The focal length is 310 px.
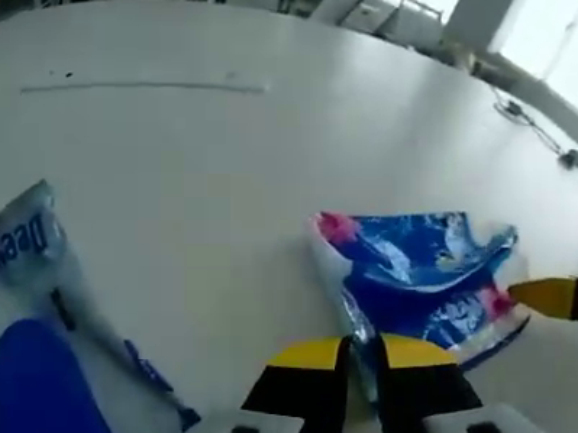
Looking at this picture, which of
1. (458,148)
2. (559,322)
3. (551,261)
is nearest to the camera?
(559,322)

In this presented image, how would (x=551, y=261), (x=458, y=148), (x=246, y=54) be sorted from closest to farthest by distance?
1. (x=551, y=261)
2. (x=458, y=148)
3. (x=246, y=54)

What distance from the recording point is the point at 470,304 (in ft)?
0.506

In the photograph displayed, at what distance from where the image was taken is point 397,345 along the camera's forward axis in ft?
0.295

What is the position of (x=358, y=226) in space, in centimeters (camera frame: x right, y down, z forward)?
(4.0, 0.6, 17.3)

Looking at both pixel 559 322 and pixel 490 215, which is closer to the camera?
pixel 559 322

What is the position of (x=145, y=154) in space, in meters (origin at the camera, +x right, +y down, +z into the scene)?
(-0.102, -0.041, 0.196)

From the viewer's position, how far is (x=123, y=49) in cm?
32.4

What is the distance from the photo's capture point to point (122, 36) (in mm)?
364

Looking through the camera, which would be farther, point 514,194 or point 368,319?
point 514,194

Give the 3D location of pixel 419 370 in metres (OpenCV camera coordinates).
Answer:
(0.035, 0.045, 0.075)

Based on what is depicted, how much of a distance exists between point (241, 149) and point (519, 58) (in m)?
2.566

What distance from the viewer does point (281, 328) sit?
134 mm

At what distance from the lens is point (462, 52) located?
4.960 feet

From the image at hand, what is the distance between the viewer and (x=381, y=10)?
257.8 cm

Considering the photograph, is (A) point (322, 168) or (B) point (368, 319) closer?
(B) point (368, 319)

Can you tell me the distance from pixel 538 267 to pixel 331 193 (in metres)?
0.202

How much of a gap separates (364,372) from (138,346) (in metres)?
0.098

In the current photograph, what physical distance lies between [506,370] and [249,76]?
1.209 feet

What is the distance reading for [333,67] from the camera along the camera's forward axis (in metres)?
0.444

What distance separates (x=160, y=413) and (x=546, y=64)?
2602mm

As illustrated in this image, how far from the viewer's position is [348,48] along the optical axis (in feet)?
1.926

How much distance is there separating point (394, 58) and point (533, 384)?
74.3 centimetres
